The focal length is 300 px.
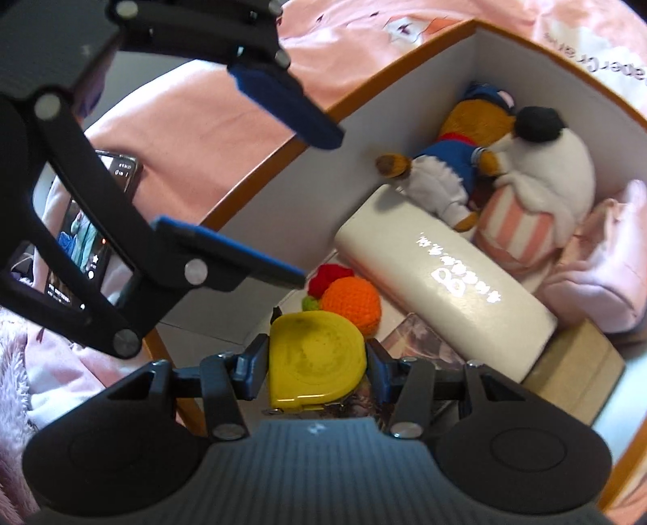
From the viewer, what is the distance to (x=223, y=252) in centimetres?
8.4

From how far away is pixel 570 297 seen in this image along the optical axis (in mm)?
126

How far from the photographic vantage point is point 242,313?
0.201 m

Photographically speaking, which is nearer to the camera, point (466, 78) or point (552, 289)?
point (552, 289)

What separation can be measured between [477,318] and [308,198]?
122mm

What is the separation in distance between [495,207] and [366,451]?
0.562 ft

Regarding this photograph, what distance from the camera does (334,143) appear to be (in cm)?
12.4

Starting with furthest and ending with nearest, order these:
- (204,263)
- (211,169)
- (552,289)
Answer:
(211,169) → (552,289) → (204,263)

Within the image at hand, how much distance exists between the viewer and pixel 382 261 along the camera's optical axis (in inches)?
7.61

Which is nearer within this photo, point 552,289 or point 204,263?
point 204,263

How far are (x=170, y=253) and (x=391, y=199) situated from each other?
16.2cm

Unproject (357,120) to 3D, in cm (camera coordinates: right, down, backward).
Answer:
(2.1, -8.3, -15.0)

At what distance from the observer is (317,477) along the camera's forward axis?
41mm

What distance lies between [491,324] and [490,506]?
14.7 cm

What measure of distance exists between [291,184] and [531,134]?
0.147 m

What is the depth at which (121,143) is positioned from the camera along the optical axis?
199 millimetres

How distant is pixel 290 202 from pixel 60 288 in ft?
0.689

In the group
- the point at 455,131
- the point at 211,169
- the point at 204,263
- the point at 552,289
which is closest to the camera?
the point at 204,263

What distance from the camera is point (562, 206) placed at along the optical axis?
134 mm

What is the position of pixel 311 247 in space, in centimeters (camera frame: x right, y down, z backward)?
(-0.4, -1.7, -20.7)

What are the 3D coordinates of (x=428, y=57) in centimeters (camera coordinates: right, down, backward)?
(6.8, -13.4, -14.4)

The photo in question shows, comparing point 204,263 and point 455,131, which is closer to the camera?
point 204,263

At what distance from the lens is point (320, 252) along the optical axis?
0.218 meters
